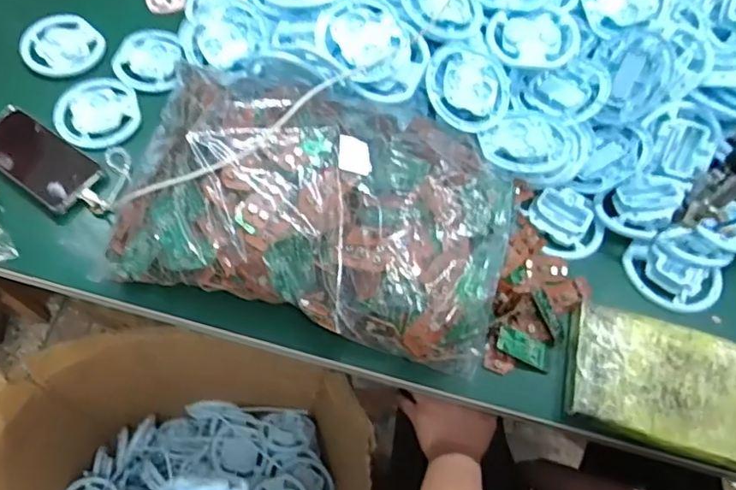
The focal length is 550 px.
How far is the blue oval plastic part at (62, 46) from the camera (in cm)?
75.4
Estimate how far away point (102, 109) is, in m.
0.701
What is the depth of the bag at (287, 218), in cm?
57.8
